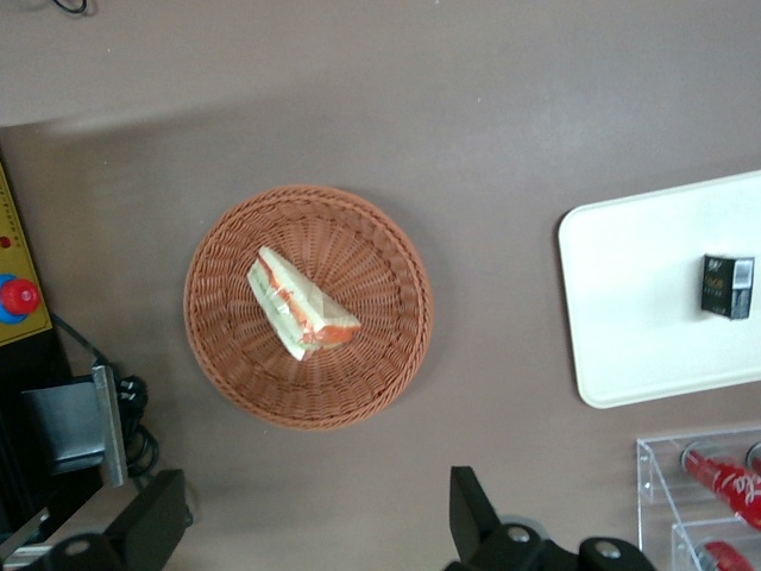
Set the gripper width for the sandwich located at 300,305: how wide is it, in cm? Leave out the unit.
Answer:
6.9
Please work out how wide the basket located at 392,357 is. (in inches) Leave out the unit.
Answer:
11.5
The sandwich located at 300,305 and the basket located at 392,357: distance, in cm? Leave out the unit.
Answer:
14.9
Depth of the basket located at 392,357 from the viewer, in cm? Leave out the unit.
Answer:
57.7
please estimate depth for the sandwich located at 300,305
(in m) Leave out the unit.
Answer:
0.489
